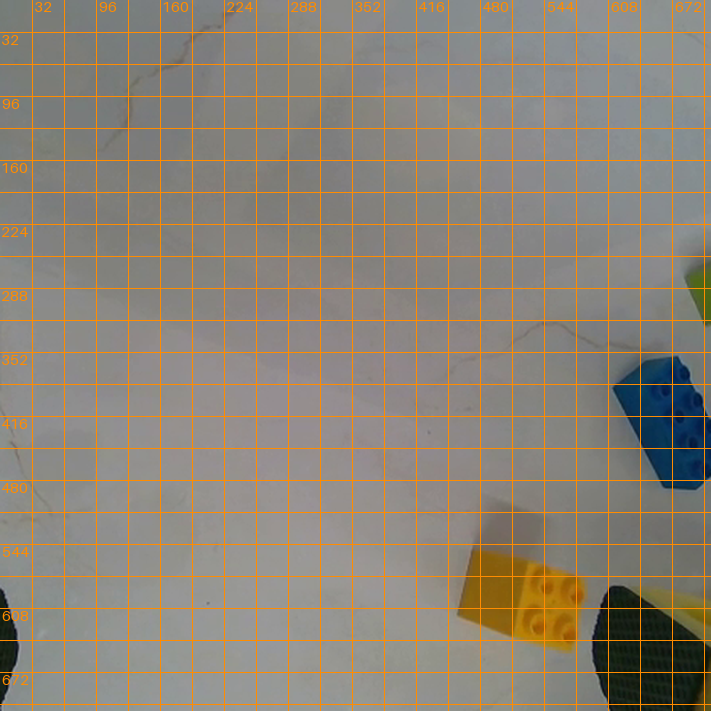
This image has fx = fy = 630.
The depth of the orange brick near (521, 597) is 0.25 m.
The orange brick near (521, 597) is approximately 0.03 m in width.
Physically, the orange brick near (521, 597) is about 0.05 m in length.
